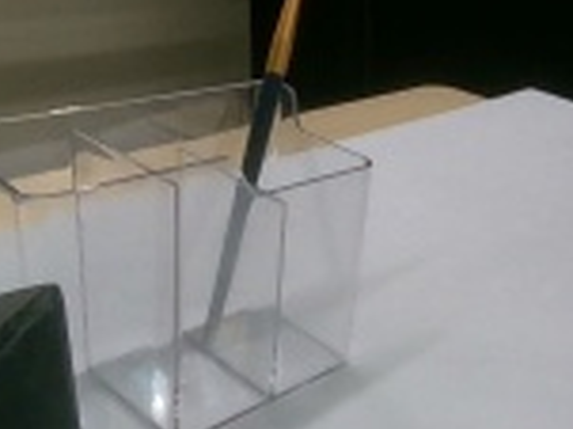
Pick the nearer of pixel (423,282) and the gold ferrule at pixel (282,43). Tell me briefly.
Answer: The gold ferrule at pixel (282,43) is nearer.
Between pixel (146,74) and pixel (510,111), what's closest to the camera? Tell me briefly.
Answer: That's pixel (510,111).
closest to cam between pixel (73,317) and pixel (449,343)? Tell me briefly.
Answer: I'd say pixel (73,317).
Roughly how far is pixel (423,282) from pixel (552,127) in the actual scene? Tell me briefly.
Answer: Just about 29.6 cm.
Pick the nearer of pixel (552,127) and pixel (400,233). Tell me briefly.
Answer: That would be pixel (400,233).
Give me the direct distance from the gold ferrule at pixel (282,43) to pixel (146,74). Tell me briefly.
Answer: It's about 163.1 cm.
